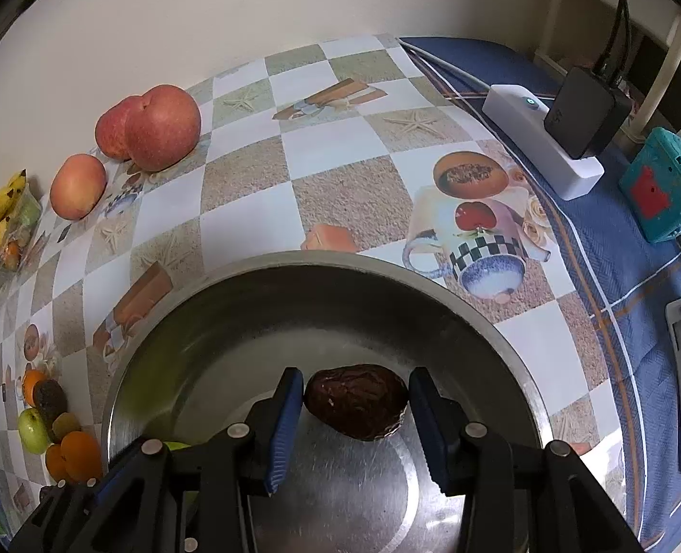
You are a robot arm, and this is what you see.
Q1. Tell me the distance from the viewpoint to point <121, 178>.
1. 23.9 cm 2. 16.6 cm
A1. 1. 23.9 cm

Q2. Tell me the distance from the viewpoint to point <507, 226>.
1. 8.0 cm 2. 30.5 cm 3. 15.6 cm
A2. 3. 15.6 cm

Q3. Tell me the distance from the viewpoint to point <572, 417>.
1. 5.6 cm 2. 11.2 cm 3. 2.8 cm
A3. 2. 11.2 cm

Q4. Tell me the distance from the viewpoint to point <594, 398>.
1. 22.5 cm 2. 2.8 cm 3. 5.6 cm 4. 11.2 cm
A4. 4. 11.2 cm

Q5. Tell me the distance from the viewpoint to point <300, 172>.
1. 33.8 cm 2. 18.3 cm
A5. 2. 18.3 cm

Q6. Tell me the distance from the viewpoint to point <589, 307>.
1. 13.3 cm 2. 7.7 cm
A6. 1. 13.3 cm

